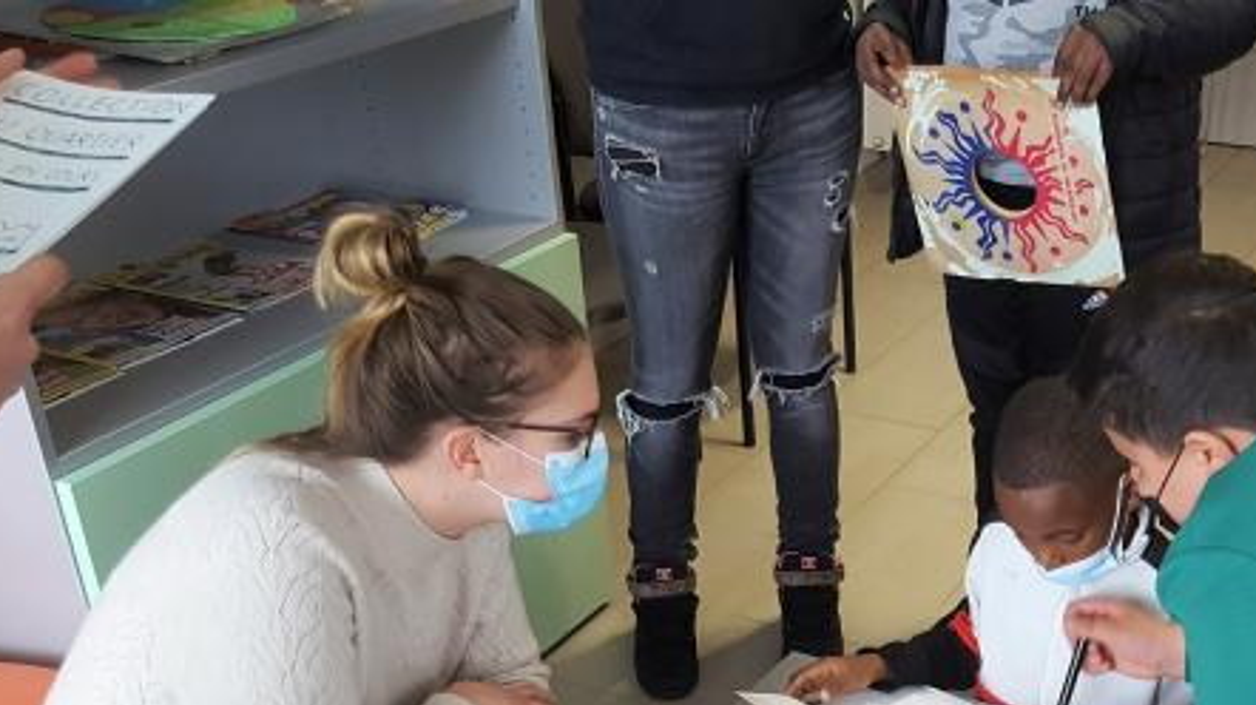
The distance from the camera to the blue face mask at 564,490 comes out to 260 cm.
